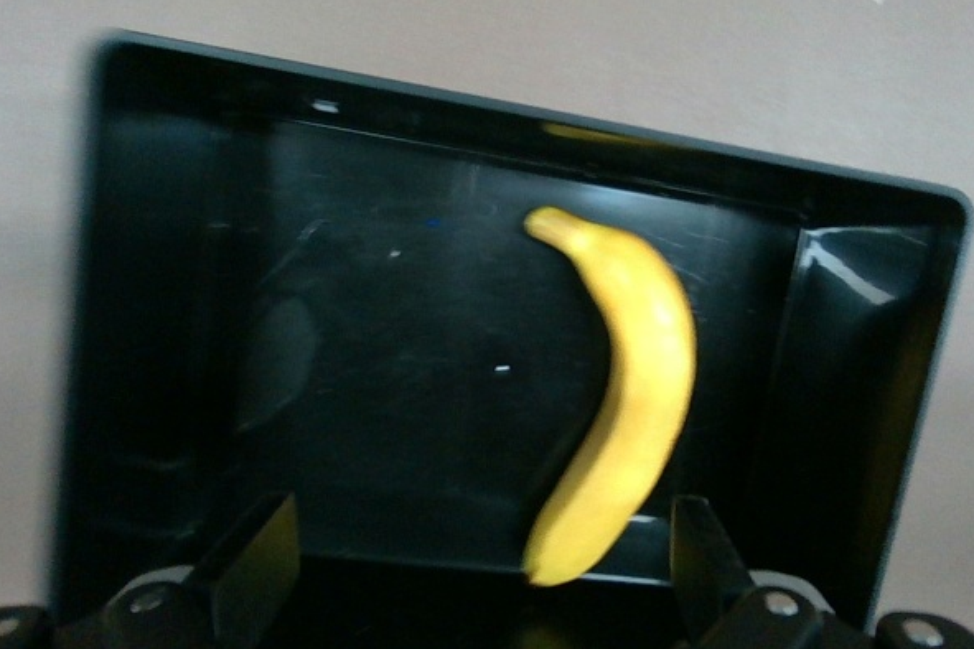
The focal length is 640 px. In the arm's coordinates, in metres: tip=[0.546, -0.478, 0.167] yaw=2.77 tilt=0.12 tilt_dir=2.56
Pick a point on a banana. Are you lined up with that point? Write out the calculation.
Banana: at (612, 473)
Where the gripper would land: (468, 376)
Error right in the image ≈ 0.065 m
Error up in the image ≈ -0.040 m
Image right, in the arm's axes = (cos(yaw), sin(yaw)) = (cos(2.77), sin(2.77)) = (-0.932, 0.363)
Image up, in the arm's axes = (-sin(yaw), cos(yaw)) = (-0.363, -0.932)
Move = error right × image right + error up × image up = 0.065 × (-0.932, 0.363) + (-0.040) × (-0.363, -0.932) = (-0.046, 0.061) m
New position = tip + move = (0.546, -0.478) + (-0.046, 0.061) = (0.500, -0.417) m
Distance to move = √((-0.046)² + 0.061²) = 0.076 m
Lined up (within 0.02 m)? 0.076 ≥ 0.02, so no
